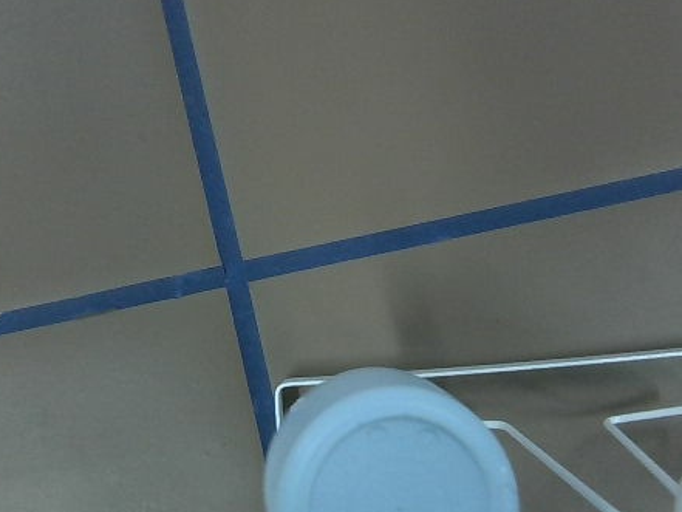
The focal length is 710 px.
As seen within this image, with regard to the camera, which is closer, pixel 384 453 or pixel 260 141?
pixel 384 453

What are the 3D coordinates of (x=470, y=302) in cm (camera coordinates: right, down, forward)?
(5.9, 2.1, 32.5)

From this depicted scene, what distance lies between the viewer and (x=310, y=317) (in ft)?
1.073

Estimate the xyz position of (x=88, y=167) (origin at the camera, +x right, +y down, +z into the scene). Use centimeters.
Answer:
(-11.5, -4.0, 33.2)

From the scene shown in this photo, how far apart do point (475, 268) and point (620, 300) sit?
0.068 meters

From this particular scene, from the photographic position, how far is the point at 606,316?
0.324m

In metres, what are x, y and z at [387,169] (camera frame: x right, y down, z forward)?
(0.021, -0.039, 0.329)

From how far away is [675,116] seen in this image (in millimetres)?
326

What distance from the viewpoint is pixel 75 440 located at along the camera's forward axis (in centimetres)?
32.7

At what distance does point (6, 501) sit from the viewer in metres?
0.327

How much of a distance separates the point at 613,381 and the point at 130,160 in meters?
0.243

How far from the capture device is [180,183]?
33.1 centimetres

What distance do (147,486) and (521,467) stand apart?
0.172 meters

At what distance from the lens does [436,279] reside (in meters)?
0.326

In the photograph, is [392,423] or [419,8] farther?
[419,8]

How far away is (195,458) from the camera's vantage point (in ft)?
1.068

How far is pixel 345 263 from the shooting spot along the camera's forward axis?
328 millimetres

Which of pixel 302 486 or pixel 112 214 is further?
pixel 112 214

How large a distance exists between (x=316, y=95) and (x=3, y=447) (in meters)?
0.217

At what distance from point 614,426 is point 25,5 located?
324mm

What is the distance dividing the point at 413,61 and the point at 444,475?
21.8 cm
